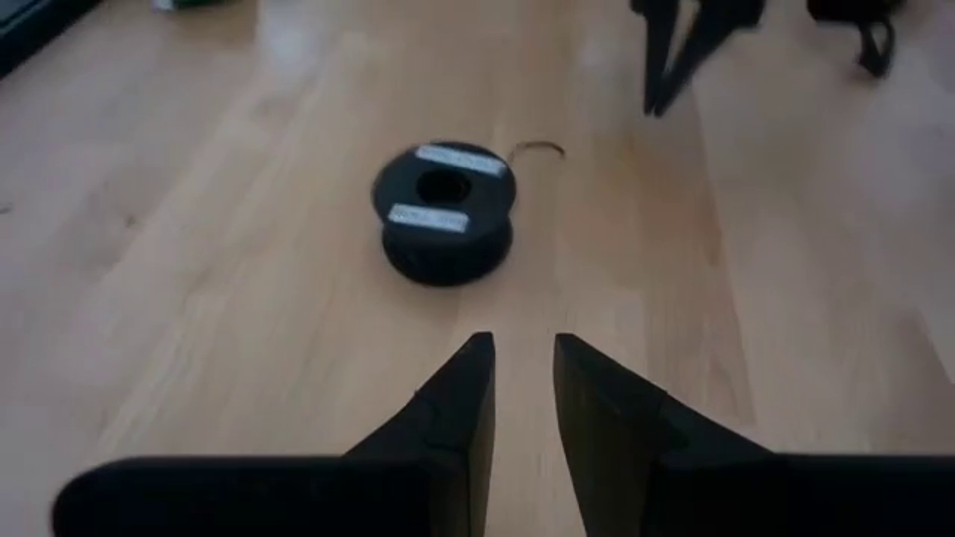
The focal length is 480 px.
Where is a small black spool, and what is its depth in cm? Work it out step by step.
Pixel: (445, 185)
Edges: (443, 142), (443, 285)
Size in the image = 285 − 142 = 143 px
Physical size ≈ 7.1 cm
Depth = focal length × physical size ÷ size in the image = 480 × 7.1 ÷ 143 = 23.8 cm
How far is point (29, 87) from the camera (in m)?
0.324
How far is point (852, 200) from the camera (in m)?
0.266
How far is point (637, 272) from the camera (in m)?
0.238
